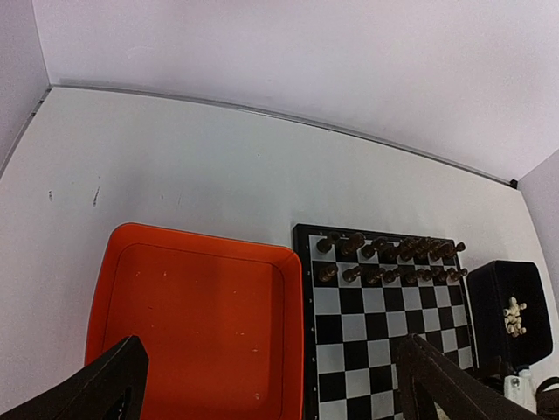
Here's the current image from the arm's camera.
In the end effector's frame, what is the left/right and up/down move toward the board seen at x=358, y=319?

10.0 centimeters to the right, 16.5 centimeters down

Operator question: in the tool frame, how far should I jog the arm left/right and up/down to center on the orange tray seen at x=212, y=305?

6.1 centimeters to the left, 13.1 centimeters down

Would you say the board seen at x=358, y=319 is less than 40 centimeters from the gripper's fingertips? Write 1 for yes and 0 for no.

1

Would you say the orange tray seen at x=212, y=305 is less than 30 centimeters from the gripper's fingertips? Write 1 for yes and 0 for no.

1

